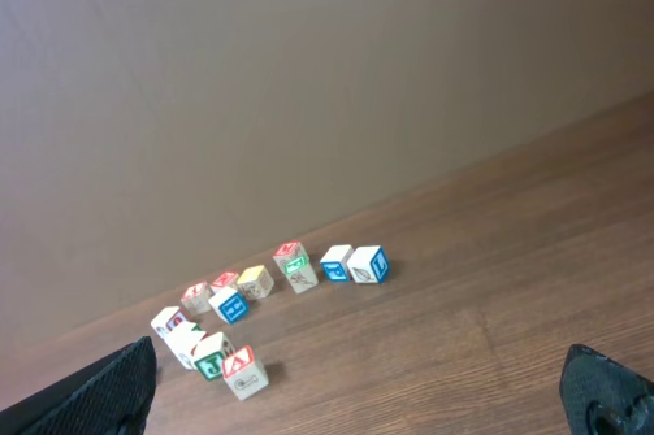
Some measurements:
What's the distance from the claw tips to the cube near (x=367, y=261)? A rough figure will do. Around 35 cm
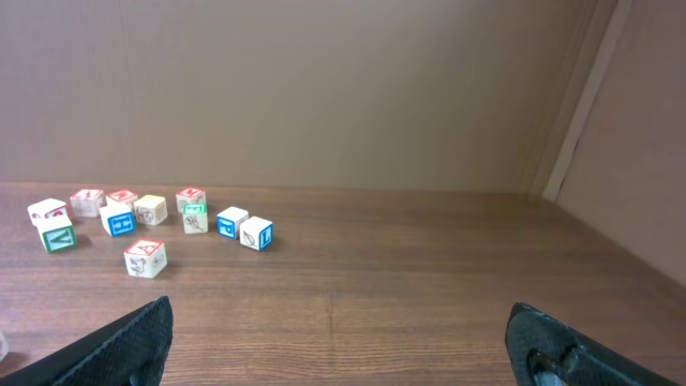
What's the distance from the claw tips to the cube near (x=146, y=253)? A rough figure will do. Around 35 cm
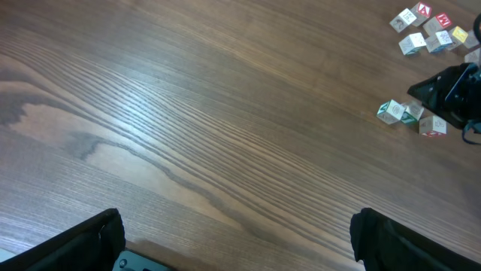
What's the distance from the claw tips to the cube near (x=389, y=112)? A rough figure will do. Around 44 cm
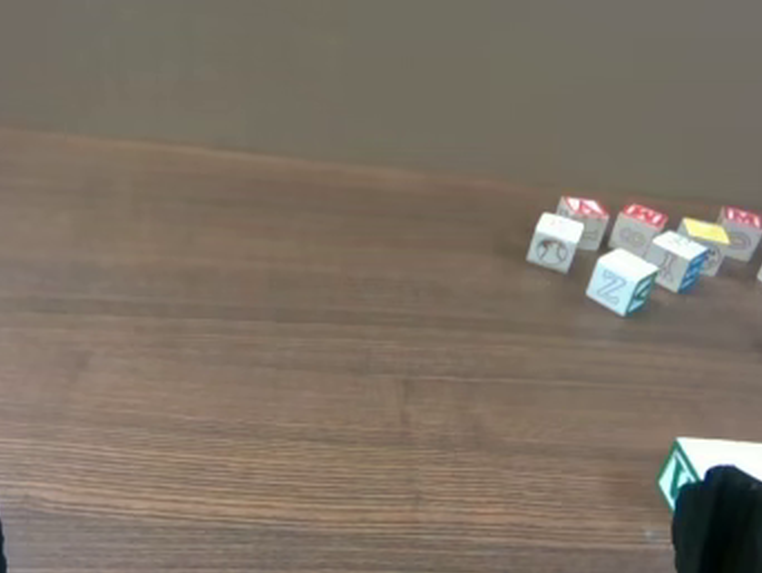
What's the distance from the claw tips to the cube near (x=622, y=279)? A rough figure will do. Around 41 cm
